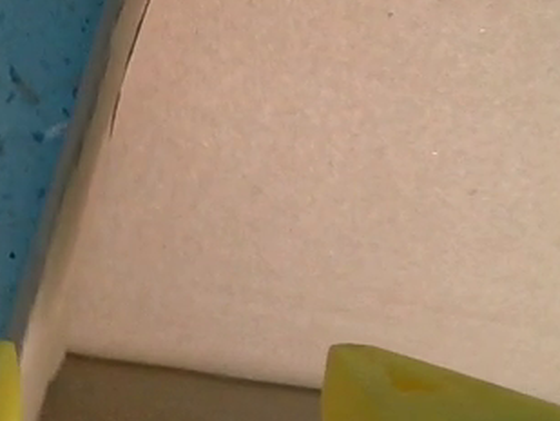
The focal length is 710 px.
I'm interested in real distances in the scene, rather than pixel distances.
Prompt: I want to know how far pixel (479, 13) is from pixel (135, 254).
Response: 0.099 m

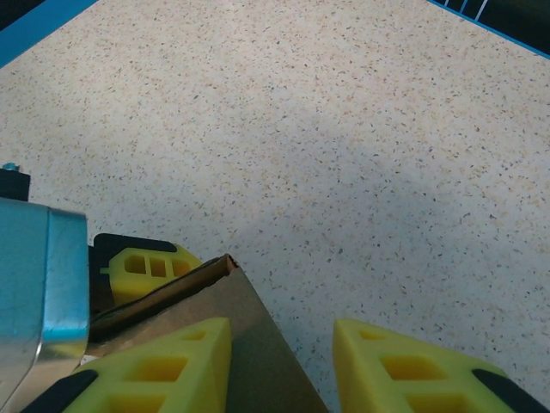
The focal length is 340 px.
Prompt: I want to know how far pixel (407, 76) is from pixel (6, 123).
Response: 0.420 m

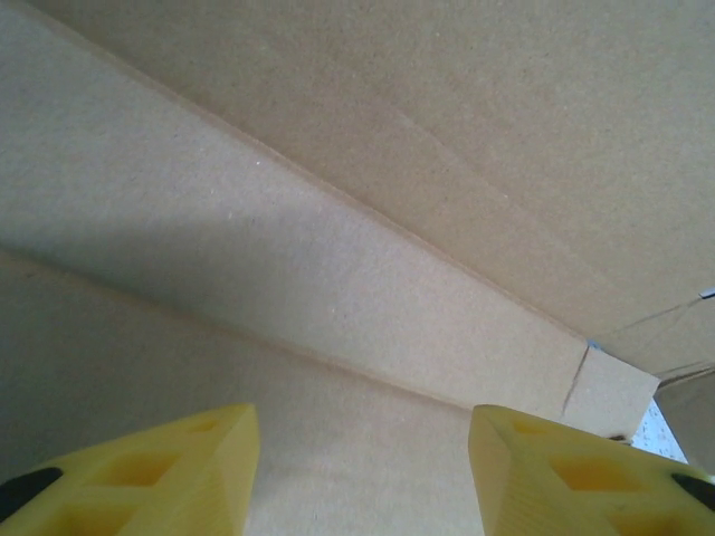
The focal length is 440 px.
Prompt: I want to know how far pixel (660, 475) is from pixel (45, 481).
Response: 0.088 m

